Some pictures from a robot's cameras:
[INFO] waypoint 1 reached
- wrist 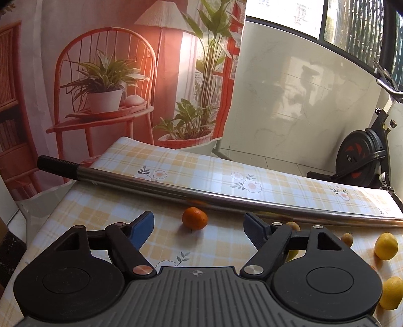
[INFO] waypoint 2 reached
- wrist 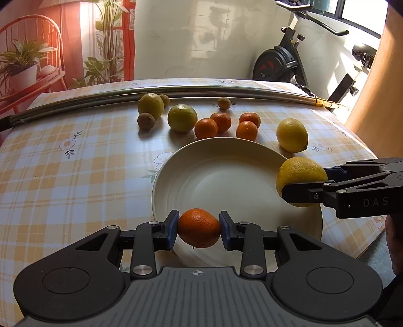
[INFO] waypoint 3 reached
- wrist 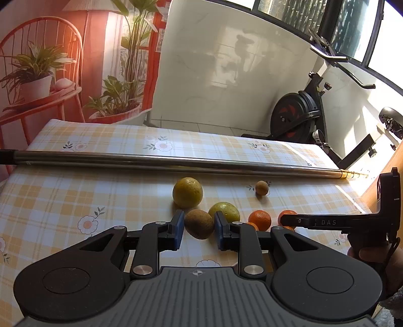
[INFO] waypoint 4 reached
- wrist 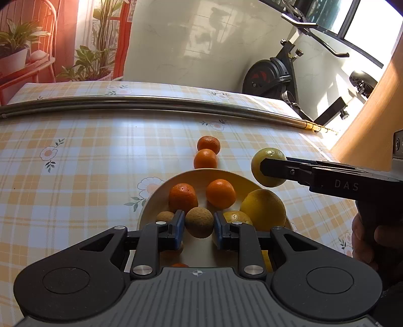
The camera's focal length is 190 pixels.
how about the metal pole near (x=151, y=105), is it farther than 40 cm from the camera No
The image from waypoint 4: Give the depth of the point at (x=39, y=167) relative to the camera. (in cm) 19.9 cm
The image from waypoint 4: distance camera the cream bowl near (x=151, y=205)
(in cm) 19.6 cm
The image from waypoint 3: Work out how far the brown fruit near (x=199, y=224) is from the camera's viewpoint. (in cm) 13.3 cm
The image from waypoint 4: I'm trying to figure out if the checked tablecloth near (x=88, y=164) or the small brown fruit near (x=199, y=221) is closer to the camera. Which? The small brown fruit
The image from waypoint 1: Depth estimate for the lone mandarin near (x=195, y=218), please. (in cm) 25.7 cm
